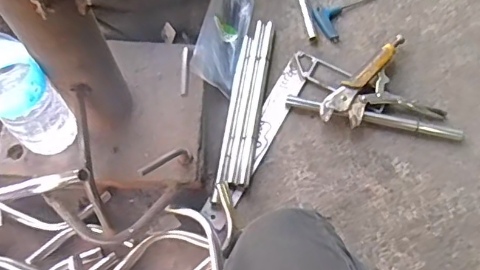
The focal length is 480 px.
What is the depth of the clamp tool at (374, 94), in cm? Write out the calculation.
Opposite edges: (285, 98), (446, 117)
Actual size across the view: about 28.8 cm
Size in pixels = sqrt((446 - 285)^2 + (117 - 98)^2) = 162 px
Distance from the camera = focal length * actual size / size in pixels = 480 * 28.8 / 162 = 85.3 cm
